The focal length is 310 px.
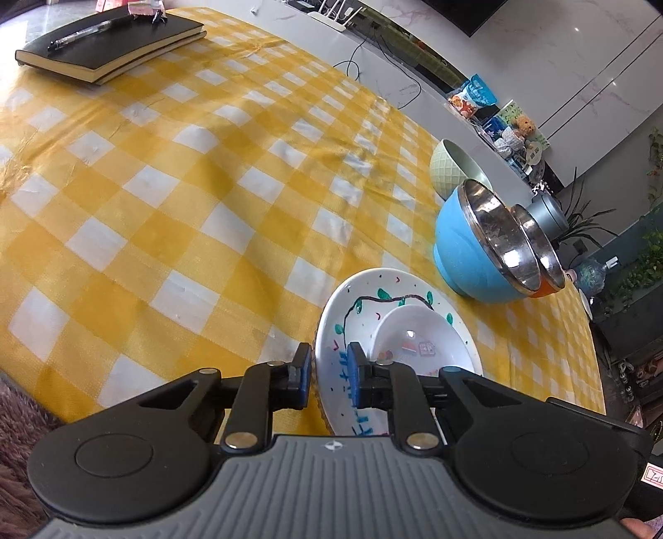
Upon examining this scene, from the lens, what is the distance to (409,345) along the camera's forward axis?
190mm

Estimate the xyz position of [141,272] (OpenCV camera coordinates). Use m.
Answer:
(-0.099, -0.002, 0.138)

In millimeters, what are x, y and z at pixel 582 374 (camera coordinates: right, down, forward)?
(477, 186, 423)

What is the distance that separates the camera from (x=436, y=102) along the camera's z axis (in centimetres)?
126.1

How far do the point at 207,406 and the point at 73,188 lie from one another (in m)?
0.159

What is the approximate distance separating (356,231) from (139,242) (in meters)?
0.159

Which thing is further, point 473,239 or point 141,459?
point 473,239

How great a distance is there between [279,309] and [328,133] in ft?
0.716

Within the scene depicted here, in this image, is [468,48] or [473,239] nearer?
[473,239]

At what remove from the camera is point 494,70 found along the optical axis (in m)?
1.216

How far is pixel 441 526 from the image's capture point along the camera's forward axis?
36 mm

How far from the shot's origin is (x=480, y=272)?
228 millimetres

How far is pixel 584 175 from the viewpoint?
145.6 centimetres

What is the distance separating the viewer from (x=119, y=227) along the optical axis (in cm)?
14.1

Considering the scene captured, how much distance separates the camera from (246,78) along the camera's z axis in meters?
0.283

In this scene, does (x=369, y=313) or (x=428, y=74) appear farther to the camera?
(x=428, y=74)

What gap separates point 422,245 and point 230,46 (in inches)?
13.99

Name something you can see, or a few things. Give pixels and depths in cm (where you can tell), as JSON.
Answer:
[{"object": "blue steel-lined bowl", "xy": [460, 257], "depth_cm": 23.8}, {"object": "pale green bowl", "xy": [447, 166], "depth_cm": 33.1}, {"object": "pen", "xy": [84, 34]}, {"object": "yellow checked tablecloth", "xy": [206, 199], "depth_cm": 17.9}, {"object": "small white plate", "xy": [414, 331], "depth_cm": 19.6}, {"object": "large white plate", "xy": [360, 307], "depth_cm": 18.2}]
